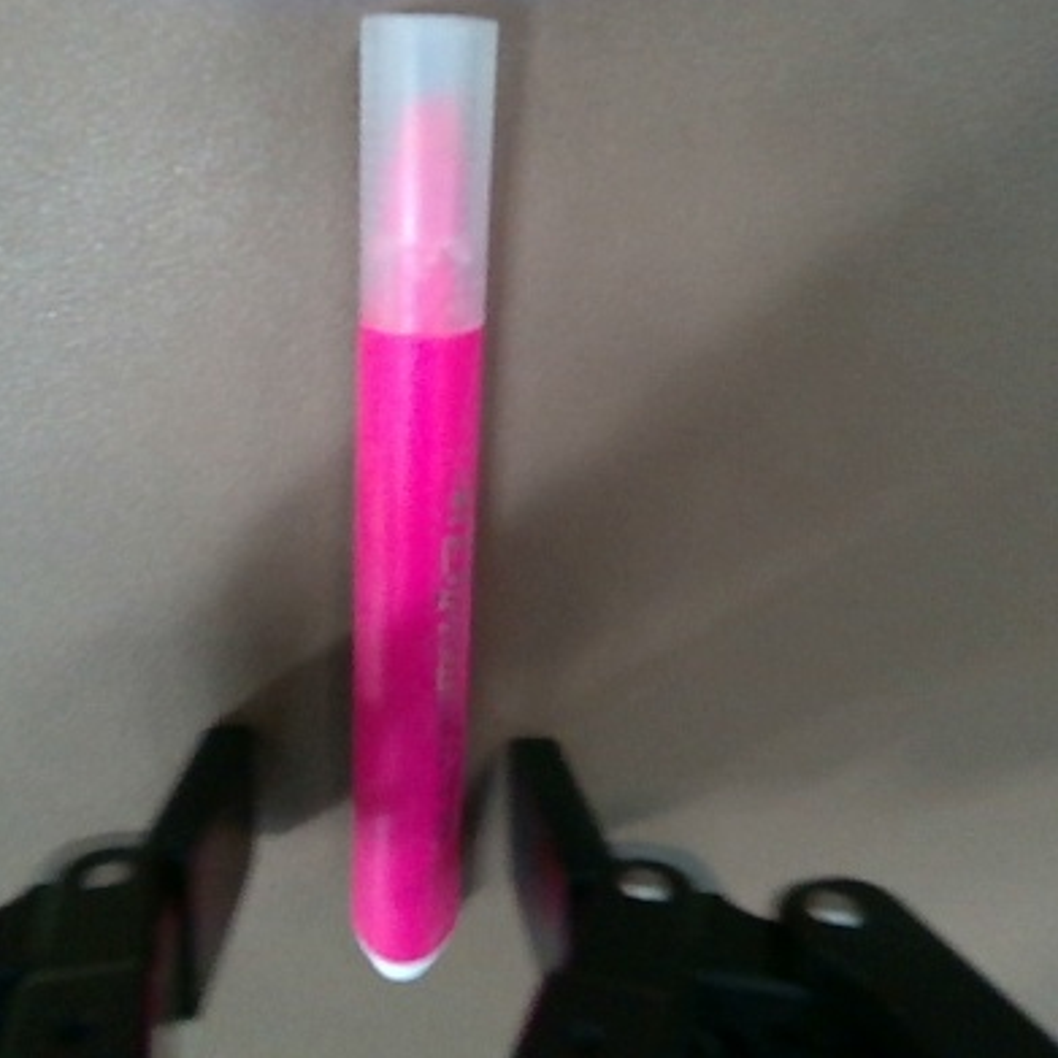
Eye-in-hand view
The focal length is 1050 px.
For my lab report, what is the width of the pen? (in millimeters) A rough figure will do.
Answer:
15 mm.
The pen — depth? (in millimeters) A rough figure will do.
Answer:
131 mm.
